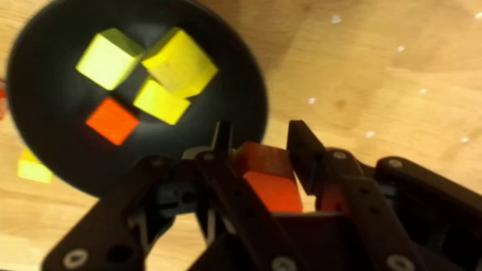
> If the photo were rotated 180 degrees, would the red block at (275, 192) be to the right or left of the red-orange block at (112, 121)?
left
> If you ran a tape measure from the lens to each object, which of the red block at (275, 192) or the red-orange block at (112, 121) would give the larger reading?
the red-orange block
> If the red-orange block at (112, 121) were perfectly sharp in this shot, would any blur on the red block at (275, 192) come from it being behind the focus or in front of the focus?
in front of the focus
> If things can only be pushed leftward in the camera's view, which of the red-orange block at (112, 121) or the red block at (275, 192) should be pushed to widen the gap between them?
the red-orange block
